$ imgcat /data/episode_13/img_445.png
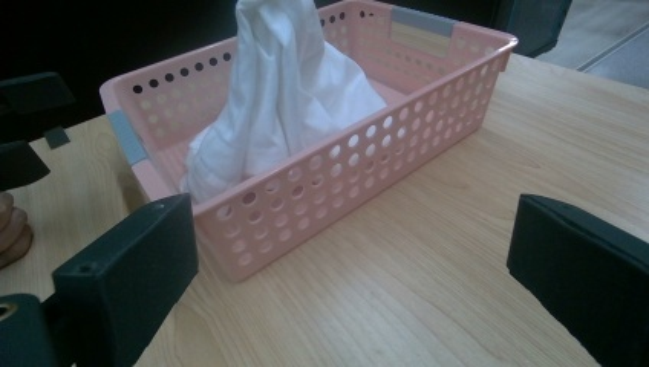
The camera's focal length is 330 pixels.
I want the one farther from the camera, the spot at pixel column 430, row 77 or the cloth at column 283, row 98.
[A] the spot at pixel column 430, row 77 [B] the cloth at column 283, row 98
A

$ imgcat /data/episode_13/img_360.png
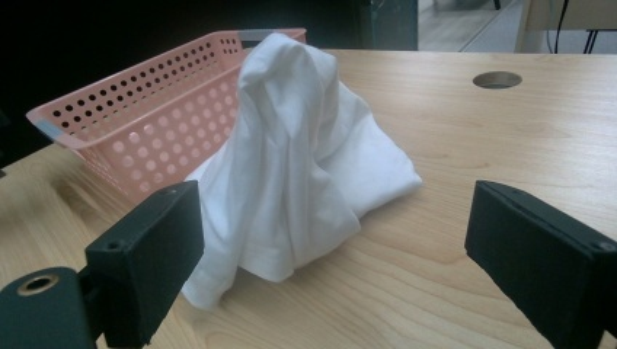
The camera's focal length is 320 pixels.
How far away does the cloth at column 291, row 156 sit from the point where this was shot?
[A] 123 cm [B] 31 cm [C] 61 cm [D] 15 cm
D

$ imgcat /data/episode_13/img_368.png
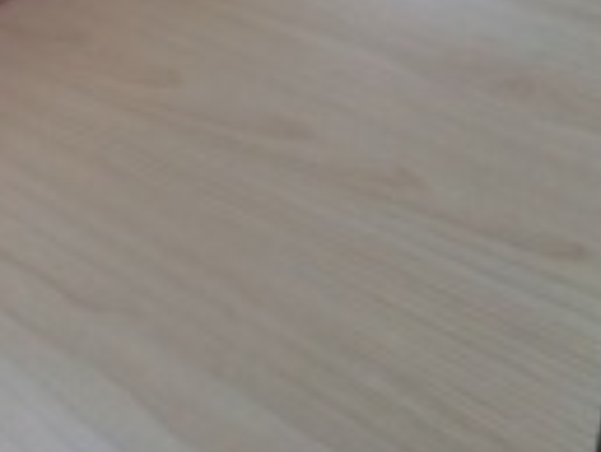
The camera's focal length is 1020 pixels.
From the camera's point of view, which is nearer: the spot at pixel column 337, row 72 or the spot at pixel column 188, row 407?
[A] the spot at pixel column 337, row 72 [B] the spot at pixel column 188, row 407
B

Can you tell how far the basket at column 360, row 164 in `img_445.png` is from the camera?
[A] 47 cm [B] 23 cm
B

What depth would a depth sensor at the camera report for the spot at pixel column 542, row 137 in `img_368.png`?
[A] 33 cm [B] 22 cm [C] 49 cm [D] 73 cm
A

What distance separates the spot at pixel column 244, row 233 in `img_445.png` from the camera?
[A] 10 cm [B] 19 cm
B

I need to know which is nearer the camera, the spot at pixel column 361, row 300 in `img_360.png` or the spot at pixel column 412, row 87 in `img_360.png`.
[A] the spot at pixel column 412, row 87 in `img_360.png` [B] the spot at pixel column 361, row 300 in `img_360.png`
B

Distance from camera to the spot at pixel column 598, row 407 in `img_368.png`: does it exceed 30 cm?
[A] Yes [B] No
B

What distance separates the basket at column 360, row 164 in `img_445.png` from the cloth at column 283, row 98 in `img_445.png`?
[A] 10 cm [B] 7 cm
B

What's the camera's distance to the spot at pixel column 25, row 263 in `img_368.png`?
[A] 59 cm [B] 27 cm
B

